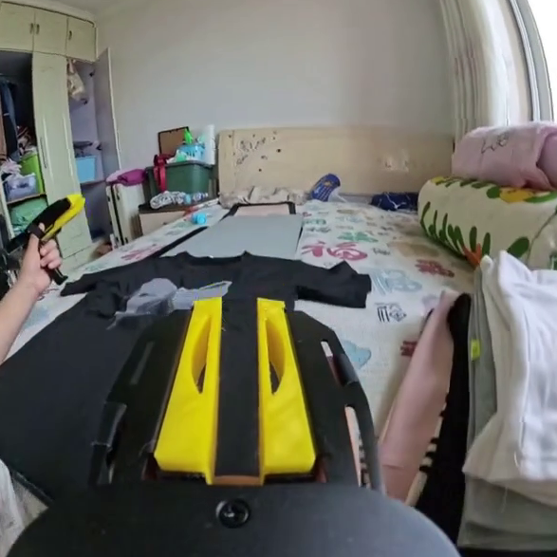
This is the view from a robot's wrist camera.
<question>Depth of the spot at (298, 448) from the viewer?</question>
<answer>5.9 centimetres</answer>
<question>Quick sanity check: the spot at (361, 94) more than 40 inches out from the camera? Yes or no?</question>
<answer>Yes</answer>
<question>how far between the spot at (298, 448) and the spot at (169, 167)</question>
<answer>323.1 centimetres</answer>
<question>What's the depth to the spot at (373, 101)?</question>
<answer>262.5 centimetres</answer>
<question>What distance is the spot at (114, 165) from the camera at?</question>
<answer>326.3 centimetres</answer>
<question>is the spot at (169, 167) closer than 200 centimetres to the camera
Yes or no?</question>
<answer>No</answer>
